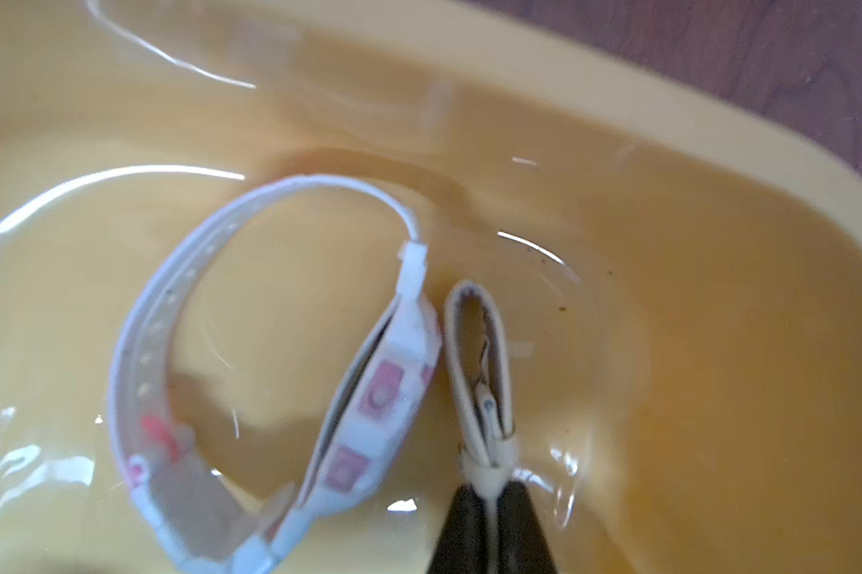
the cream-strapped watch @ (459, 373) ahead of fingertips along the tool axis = 1.7 cm.
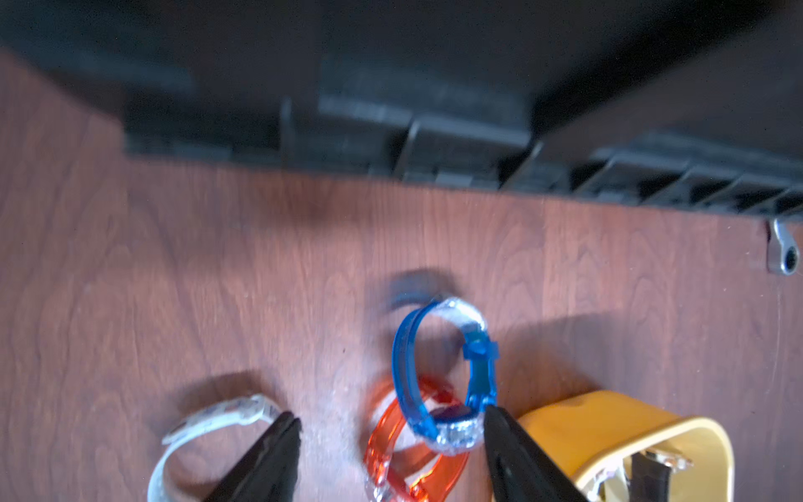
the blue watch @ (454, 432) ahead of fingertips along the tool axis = 3.1 cm.
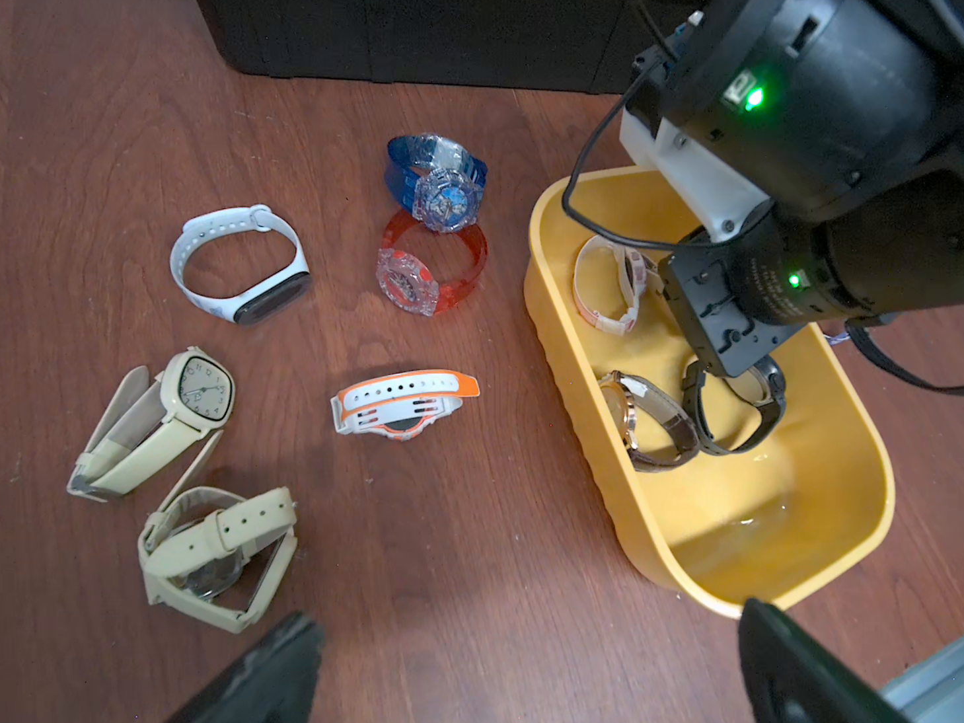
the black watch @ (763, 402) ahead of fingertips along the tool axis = 18.8 cm.
